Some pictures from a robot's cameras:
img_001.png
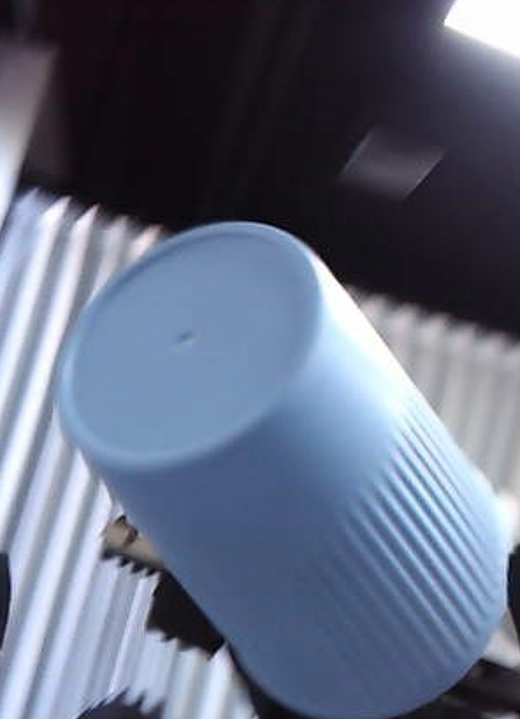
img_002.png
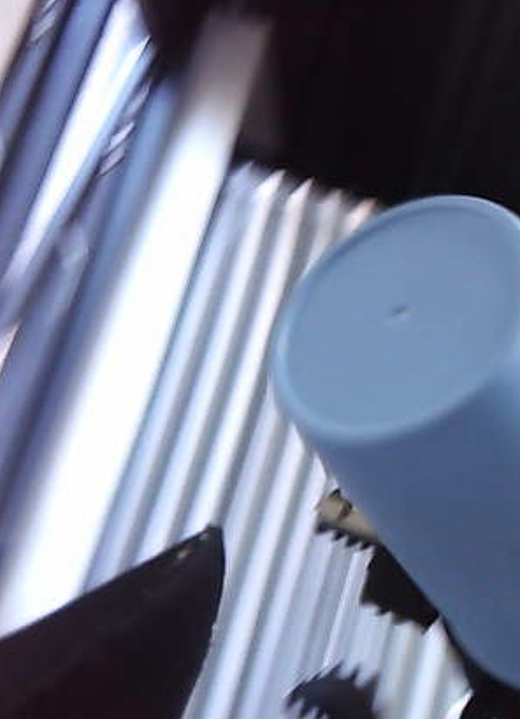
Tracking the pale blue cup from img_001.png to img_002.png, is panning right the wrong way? no
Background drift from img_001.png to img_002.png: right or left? right
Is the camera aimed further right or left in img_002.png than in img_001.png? left
